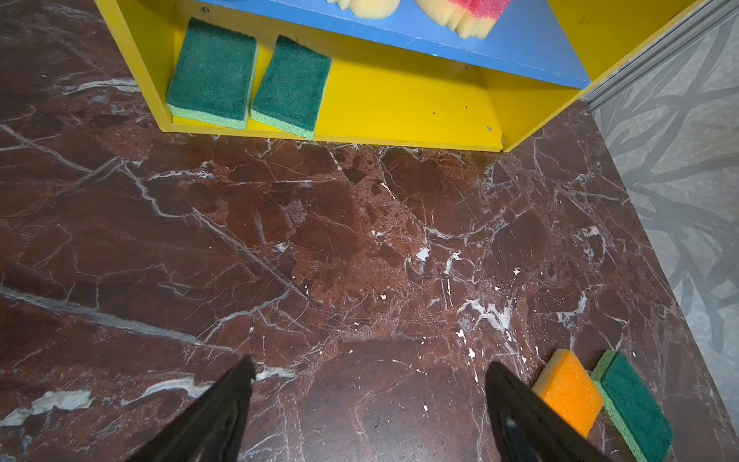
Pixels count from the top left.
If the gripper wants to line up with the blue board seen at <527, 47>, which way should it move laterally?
right
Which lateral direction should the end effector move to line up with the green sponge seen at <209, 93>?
left
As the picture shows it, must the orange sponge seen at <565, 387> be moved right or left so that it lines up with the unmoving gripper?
left
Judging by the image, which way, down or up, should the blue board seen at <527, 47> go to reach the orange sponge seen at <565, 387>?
down
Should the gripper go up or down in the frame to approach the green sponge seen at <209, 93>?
up
